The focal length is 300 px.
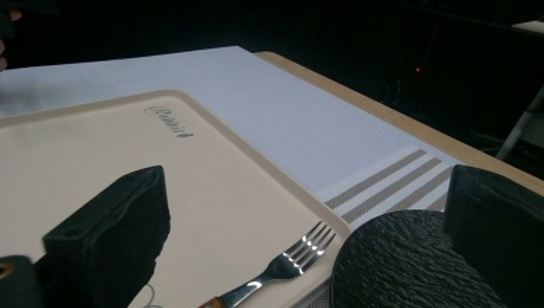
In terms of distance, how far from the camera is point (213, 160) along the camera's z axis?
0.35 metres

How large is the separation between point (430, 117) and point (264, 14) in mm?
1221

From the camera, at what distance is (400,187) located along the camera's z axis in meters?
0.34

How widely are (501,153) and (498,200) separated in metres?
1.77

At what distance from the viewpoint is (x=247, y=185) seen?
31.9cm

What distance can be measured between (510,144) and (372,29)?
2.843ft

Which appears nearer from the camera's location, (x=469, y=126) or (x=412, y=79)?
(x=469, y=126)

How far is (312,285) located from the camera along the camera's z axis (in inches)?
9.00

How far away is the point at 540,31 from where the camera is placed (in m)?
1.02

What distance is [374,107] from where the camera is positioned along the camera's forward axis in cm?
54.5

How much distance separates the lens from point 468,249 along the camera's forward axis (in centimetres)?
7.6

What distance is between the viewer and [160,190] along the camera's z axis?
78mm

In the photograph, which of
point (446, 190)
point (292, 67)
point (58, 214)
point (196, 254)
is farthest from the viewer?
point (292, 67)

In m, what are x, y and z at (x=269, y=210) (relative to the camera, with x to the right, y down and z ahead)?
(-0.002, 0.054, 0.291)

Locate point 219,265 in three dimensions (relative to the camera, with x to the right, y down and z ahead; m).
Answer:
(-0.041, 0.088, 0.237)

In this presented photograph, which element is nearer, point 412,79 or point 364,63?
point 364,63

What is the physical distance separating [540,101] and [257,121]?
4.952 ft
